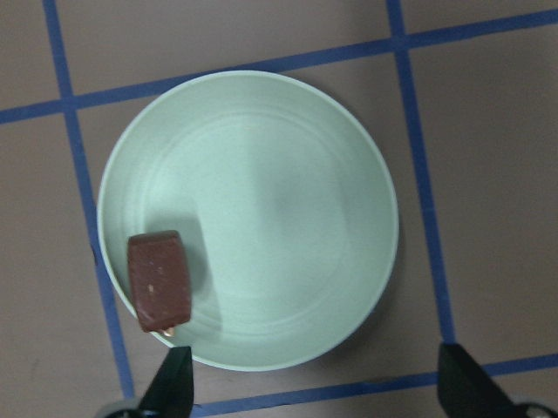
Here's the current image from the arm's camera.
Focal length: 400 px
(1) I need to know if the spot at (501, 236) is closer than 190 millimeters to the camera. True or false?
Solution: false
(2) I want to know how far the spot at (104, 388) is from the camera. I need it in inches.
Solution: Around 12.0 inches.
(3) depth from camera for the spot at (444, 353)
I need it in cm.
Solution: Roughly 14.0 centimeters.
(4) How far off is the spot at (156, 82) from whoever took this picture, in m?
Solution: Approximately 0.287 meters.
